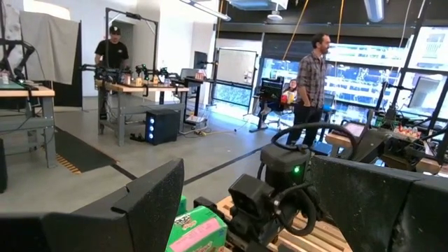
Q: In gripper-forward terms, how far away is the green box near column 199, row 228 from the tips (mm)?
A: 70 millimetres
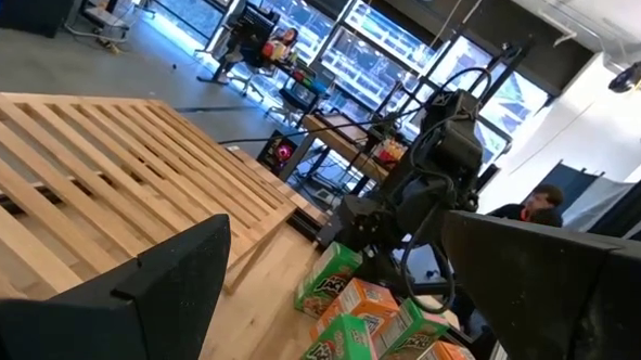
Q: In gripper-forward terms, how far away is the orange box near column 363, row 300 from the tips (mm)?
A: 290 millimetres
